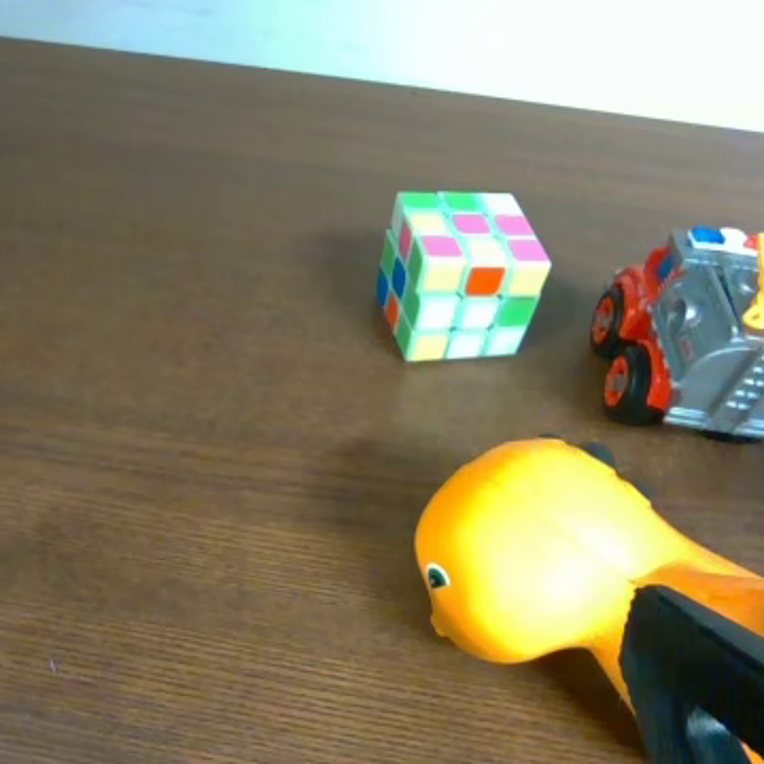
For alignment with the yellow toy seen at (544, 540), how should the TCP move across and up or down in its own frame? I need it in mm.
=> right: 68 millimeters and down: 51 millimeters
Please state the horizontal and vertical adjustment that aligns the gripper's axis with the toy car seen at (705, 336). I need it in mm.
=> right: 154 millimeters and down: 27 millimeters
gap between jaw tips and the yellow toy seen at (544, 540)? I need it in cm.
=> about 11.9 centimeters
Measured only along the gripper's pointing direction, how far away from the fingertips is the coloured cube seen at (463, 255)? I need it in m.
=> about 0.212 meters
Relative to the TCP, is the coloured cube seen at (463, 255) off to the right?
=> yep
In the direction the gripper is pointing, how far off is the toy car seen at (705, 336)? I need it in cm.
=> about 17.3 centimeters
